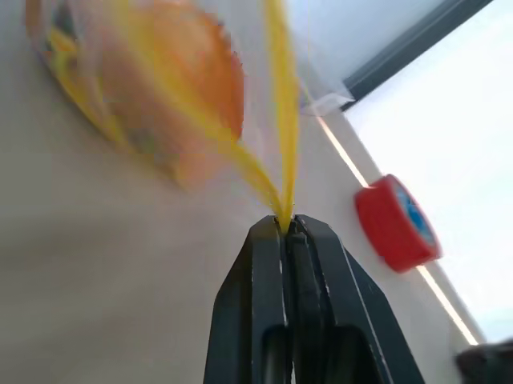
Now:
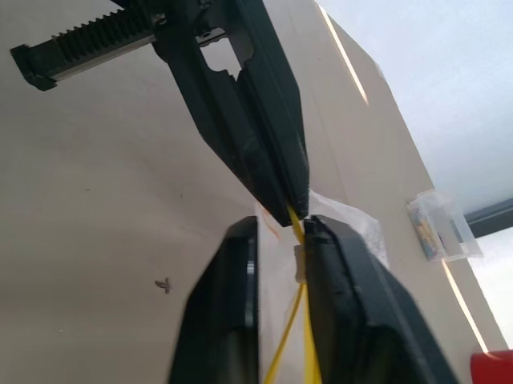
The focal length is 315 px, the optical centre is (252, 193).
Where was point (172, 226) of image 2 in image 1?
out of view
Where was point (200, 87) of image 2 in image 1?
moved
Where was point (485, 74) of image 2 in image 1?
out of view
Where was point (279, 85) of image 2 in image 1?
moved
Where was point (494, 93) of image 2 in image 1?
out of view
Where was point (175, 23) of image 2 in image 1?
out of view
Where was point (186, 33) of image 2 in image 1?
moved
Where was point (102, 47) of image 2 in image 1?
out of view
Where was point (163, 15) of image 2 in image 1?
moved
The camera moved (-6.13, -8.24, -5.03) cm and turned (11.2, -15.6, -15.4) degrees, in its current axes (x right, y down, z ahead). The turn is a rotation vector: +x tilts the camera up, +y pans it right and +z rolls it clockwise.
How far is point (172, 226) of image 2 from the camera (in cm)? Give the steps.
In image 1: out of view, so can't triangulate
Estimated depth ≈ 17.5 cm
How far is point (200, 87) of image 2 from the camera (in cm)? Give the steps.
In image 1: it moved, so can't triangulate
Estimated depth ≈ 9.5 cm
